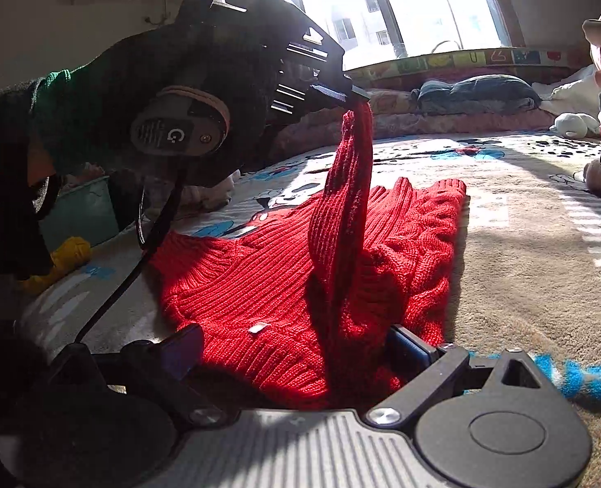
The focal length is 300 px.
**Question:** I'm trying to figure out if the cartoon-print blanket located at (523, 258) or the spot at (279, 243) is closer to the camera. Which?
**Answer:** the cartoon-print blanket located at (523, 258)

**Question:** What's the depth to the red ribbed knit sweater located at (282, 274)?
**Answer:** Its depth is about 26.2cm.

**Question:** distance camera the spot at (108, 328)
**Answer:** About 26.4cm.

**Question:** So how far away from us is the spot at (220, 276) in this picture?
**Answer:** About 28.2cm from the camera.

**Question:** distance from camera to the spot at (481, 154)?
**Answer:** Close to 59.1cm.

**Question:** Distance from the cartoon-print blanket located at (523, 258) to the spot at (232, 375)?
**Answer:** They're about 23.9cm apart.

